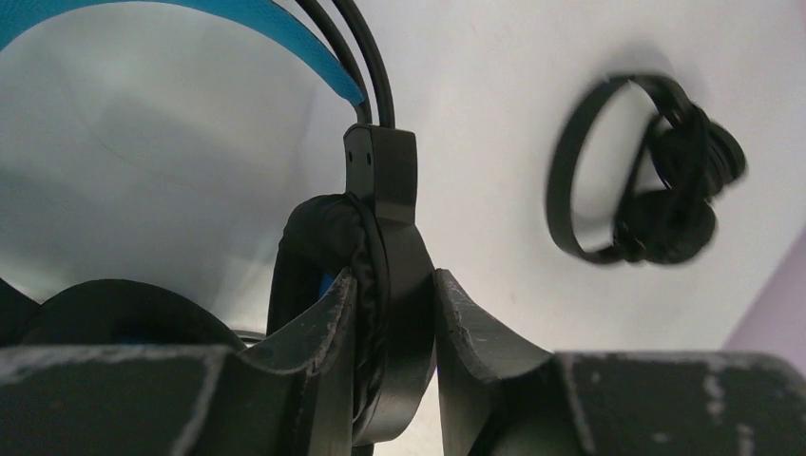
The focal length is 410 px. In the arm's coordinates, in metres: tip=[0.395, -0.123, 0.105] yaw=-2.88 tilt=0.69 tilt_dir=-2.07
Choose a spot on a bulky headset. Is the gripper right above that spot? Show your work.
Bulky headset: at (351, 230)
Going straight down, the gripper lands at: (399, 277)
Gap right in the picture ≈ -0.015 m
Gap up in the picture ≈ 0.018 m
Picture right, in the arm's axes = (cos(yaw), sin(yaw)) = (cos(-2.88), sin(-2.88)) = (-0.966, -0.259)
Picture up, in the arm's axes = (-sin(yaw), cos(yaw)) = (0.259, -0.966)
Move = gap right * picture right + gap up * picture up = -0.015 * (-0.966, -0.259) + 0.018 * (0.259, -0.966) = (0.019, -0.014) m
Goal = tip + move = (0.395, -0.123) + (0.019, -0.014) = (0.414, -0.137) m
Length of the move = sqrt(0.019^2 + (-0.014)^2) = 0.024 m
Lined up (within 0.02 m)? 0.024 >= 0.02, so no
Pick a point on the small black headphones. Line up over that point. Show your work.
Small black headphones: at (664, 222)
Going straight down, the gripper lands at: (399, 277)
Gap right in the picture ≈ 0.273 m
Gap up in the picture ≈ -0.049 m, after correcting for the viewing angle (in raw pixels, the point is above the landing spot)
Picture right, in the arm's axes = (cos(yaw), sin(yaw)) = (cos(-2.88), sin(-2.88)) = (-0.966, -0.259)
Picture up, in the arm's axes = (-sin(yaw), cos(yaw)) = (0.259, -0.966)
Move = gap right * picture right + gap up * picture up = 0.273 * (-0.966, -0.259) + (-0.049) * (0.259, -0.966) = (-0.276, -0.023) m
Goal = tip + move = (0.395, -0.123) + (-0.276, -0.023) = (0.119, -0.146) m
Length of the move = sqrt((-0.276)^2 + (-0.023)^2) = 0.277 m
Lined up already (within 0.02 m)? 0.277 >= 0.02, so no
